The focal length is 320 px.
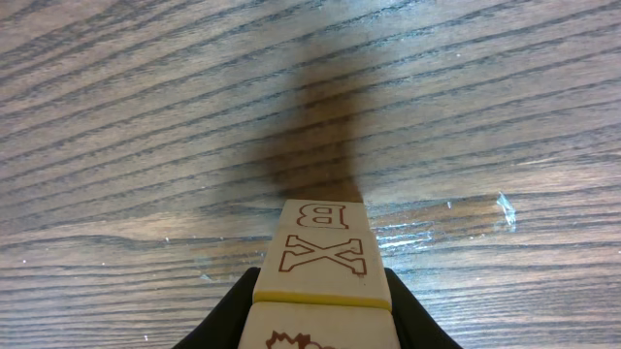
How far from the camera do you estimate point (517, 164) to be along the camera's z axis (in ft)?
0.37

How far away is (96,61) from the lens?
4.46 inches

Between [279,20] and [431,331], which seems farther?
[279,20]

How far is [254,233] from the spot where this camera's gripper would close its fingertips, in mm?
43

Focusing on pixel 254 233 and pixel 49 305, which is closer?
pixel 254 233

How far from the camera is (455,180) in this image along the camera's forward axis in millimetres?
118

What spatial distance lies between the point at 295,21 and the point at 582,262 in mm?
144

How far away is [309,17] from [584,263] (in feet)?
0.47

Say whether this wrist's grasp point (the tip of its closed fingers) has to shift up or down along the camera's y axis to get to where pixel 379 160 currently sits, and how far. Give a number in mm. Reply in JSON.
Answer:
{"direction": "up", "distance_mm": 39}

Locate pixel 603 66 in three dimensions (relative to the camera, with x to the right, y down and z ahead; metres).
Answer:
(0.095, -0.036, 0.102)

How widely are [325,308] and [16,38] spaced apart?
14.2cm

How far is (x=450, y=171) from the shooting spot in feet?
0.38

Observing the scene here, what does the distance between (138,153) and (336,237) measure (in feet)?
0.28

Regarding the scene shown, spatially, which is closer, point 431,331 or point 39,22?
point 431,331

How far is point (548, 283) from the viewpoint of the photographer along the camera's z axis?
12.9 centimetres

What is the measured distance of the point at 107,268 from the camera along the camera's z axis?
0.466 feet

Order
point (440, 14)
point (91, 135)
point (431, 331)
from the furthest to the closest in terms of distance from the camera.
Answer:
point (91, 135), point (440, 14), point (431, 331)

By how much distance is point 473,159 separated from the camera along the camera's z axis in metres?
0.12

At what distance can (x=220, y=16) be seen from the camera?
0.11 m

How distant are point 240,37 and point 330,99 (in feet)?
0.12

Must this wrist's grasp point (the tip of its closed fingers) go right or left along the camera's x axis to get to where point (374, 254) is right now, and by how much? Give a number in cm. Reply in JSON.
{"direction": "right", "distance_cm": 1.8}

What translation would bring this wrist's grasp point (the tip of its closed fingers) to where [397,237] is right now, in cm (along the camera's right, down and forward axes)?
(3.5, -0.9, 3.2)

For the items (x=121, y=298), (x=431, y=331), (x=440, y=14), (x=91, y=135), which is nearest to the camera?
(x=431, y=331)

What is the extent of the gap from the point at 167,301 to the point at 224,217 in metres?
0.05

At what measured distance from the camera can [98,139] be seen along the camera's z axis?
123mm

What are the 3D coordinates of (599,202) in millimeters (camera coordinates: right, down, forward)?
(107, 10, 116)

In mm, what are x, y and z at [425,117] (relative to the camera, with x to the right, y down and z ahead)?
(40, -20, 111)
